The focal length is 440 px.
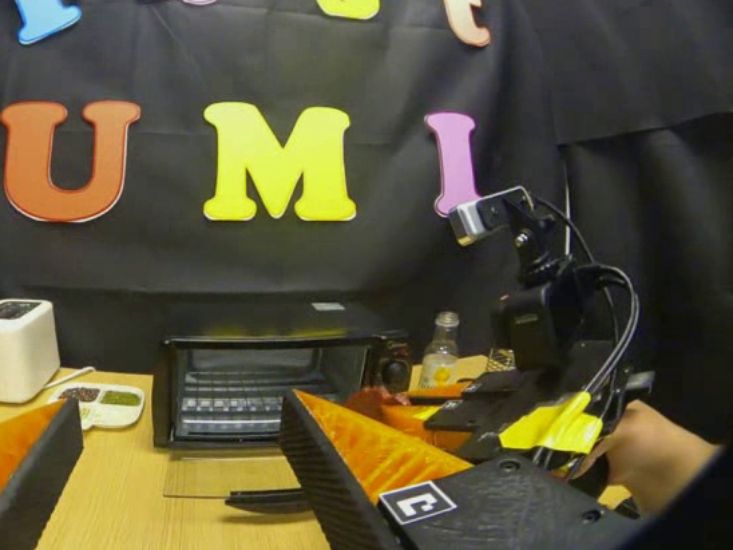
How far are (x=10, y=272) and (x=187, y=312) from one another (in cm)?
44.1

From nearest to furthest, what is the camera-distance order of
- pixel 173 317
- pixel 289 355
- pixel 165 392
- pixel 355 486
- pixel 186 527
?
pixel 355 486
pixel 186 527
pixel 165 392
pixel 173 317
pixel 289 355

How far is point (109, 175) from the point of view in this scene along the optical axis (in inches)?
27.94

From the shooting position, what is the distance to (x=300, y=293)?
0.915 metres

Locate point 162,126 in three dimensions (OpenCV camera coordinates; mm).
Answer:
(-406, -351, 757)

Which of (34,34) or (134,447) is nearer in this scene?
(134,447)

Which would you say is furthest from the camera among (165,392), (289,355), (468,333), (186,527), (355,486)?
(468,333)

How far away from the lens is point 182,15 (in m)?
0.725

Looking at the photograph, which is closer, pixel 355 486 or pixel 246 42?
pixel 355 486

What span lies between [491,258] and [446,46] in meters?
0.633

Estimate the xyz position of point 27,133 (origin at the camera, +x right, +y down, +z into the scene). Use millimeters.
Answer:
(-654, -320, 604)

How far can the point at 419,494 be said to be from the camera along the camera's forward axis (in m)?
0.084

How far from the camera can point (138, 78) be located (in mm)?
711

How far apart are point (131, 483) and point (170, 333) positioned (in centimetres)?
22.4

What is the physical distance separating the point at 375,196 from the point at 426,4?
632 millimetres

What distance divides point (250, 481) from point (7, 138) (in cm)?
85.0

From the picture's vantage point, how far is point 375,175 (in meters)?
0.961

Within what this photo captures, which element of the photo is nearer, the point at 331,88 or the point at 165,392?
the point at 165,392

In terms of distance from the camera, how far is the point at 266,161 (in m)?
0.857

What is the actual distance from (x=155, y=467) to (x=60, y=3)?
3.504 feet

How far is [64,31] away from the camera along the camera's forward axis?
1.991ft

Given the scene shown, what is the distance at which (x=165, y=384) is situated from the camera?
0.457m

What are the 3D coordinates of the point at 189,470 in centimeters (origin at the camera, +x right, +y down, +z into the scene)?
(-19.3, 29.1, 46.3)
